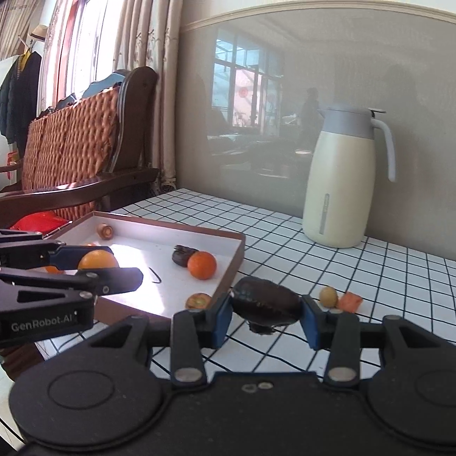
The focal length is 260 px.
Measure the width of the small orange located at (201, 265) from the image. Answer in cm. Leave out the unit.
4.2
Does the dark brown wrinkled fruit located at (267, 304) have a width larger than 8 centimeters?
no
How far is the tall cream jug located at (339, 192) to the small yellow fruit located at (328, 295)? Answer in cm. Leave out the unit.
20.3
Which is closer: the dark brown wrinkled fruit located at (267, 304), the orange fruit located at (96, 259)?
dark brown wrinkled fruit
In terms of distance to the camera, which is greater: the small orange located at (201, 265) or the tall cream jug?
tall cream jug
